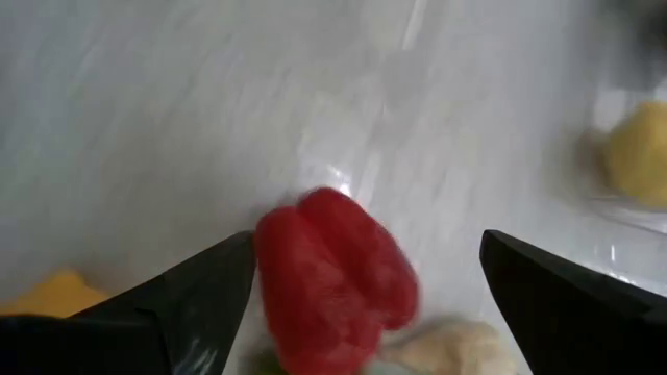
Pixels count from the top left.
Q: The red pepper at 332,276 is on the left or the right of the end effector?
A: left
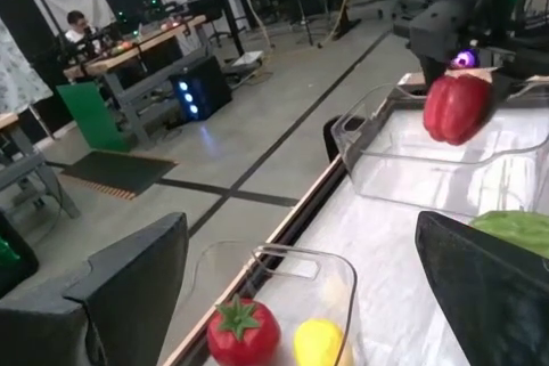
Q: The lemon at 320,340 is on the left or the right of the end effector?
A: right
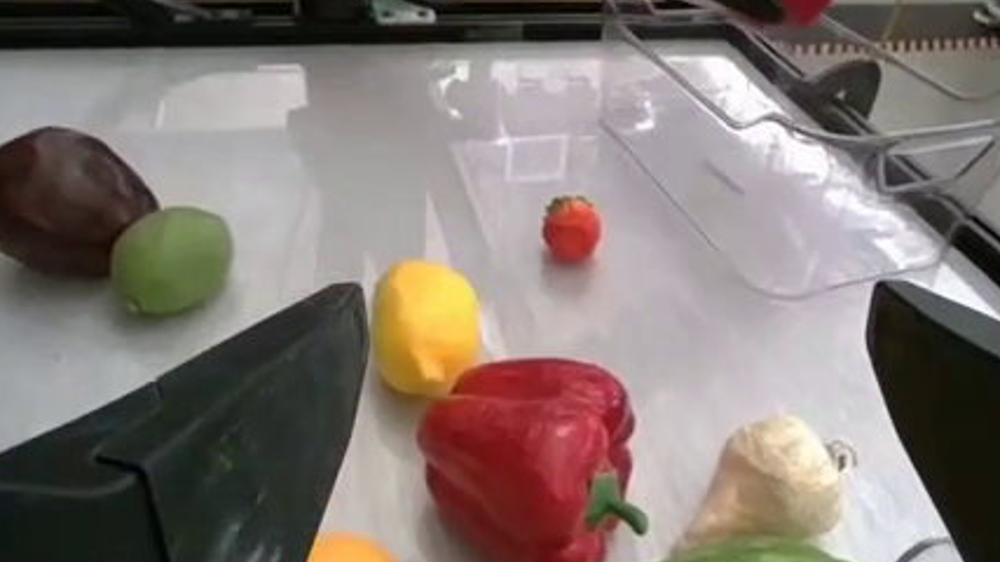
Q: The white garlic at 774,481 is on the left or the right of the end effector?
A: right
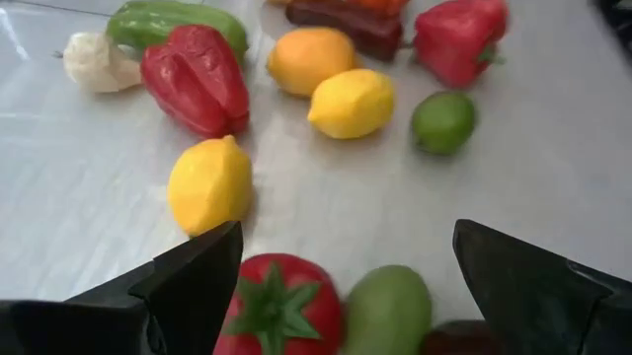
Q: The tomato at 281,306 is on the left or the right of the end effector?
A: left
